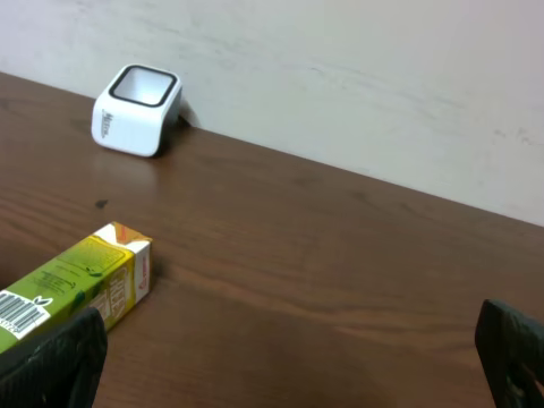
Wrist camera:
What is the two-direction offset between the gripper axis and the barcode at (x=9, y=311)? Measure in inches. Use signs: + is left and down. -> (+5.8, +2.4)
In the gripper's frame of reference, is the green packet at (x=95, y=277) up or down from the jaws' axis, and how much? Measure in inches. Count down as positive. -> +2.6
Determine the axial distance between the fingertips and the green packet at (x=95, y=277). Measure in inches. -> 4.6
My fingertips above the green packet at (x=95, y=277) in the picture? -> no
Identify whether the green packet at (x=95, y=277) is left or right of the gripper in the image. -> left
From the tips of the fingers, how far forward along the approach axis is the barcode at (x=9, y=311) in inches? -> 3.1
